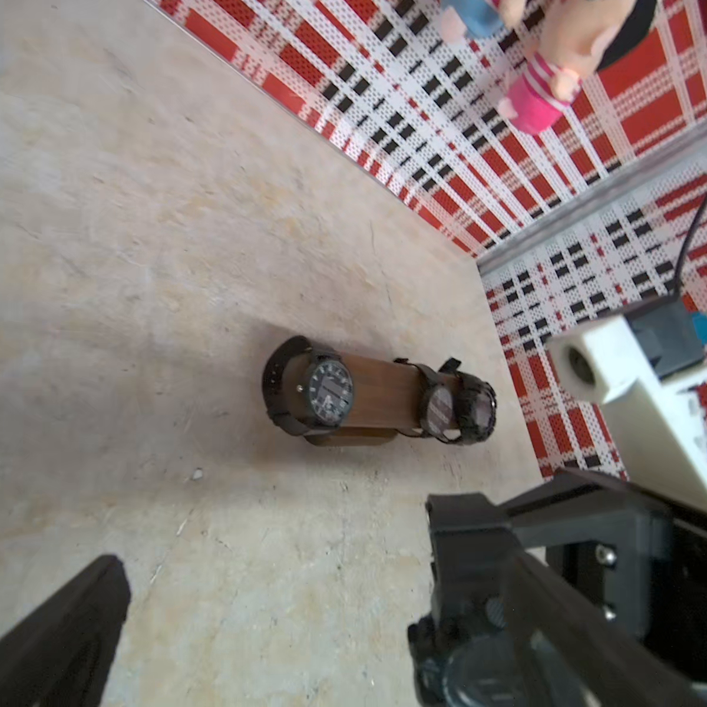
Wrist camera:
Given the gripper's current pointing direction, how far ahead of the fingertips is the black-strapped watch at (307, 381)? 5.8 in.
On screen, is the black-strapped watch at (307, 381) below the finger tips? No.
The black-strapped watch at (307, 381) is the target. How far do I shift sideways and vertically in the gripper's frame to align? Left: 0.1 in, then down: 1.5 in.
